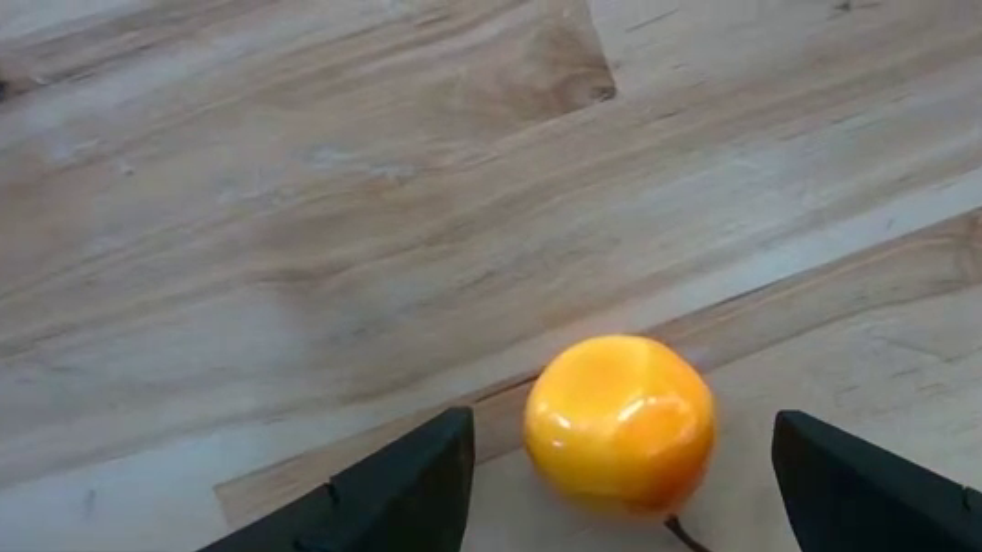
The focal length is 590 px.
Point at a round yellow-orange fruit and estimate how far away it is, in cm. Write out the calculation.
Location: (619, 423)
Opposite edges: (527, 408), (713, 437)
Apparent span = √((713 − 527)² + (437 − 408)²) = 188 px
Real span ≈ 3.0 cm
Depth = focal length × real span ÷ apparent span = 590 × 3.0 ÷ 188 = 9.4 cm
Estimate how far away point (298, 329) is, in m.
0.112
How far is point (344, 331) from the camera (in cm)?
11.3
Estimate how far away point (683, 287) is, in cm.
11.7
